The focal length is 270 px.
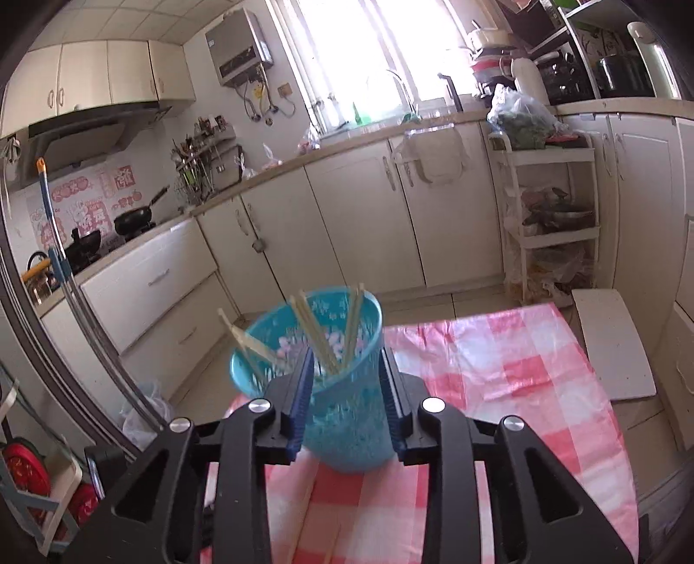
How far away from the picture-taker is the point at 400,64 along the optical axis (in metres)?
1.14

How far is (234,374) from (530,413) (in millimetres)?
295

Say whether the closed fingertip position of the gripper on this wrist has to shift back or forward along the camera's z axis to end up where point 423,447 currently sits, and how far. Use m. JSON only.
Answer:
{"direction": "back", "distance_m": 0.064}

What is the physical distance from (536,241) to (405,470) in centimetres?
83.3

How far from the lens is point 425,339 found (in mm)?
386

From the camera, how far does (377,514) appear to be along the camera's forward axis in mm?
184

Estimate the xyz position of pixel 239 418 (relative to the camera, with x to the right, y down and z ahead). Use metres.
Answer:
(-0.033, 0.039, 0.070)

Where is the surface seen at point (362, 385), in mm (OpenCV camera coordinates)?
(11, 66, 177)

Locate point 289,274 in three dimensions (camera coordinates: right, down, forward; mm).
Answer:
(-293, -79, 1347)

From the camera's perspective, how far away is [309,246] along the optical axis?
123.3 cm

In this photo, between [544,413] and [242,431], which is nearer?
[242,431]

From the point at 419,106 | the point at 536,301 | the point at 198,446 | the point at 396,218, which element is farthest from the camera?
the point at 419,106

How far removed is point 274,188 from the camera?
3.686ft

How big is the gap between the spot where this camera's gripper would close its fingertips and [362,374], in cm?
5.0

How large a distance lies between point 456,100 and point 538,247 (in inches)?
36.46

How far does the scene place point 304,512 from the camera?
0.20 m

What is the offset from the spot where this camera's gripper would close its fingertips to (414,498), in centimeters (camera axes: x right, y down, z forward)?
(6.3, 16.0, 6.0)

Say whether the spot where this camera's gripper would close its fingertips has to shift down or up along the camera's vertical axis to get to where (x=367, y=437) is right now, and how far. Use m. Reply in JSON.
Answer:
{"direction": "down", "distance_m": 0.091}

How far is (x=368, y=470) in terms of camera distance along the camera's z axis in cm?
23.3

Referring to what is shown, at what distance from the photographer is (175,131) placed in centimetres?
148.3

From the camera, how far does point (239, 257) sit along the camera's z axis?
4.463ft

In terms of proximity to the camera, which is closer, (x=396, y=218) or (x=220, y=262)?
(x=396, y=218)

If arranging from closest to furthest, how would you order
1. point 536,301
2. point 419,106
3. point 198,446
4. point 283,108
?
1. point 198,446
2. point 536,301
3. point 419,106
4. point 283,108

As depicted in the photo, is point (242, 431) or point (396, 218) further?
point (396, 218)

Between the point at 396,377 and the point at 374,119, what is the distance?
1.66 meters

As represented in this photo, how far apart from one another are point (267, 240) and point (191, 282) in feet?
1.54

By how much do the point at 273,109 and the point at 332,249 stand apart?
3.513 ft
